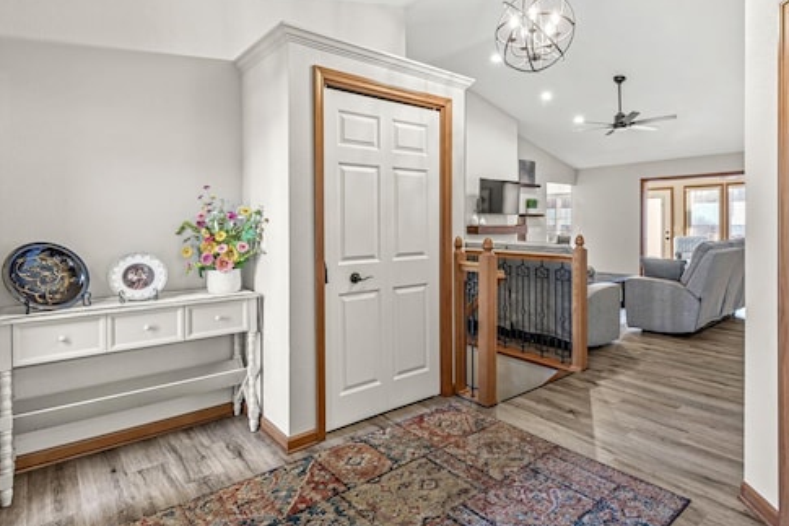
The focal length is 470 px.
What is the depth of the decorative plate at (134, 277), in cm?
259.2
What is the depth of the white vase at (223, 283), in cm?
279.5
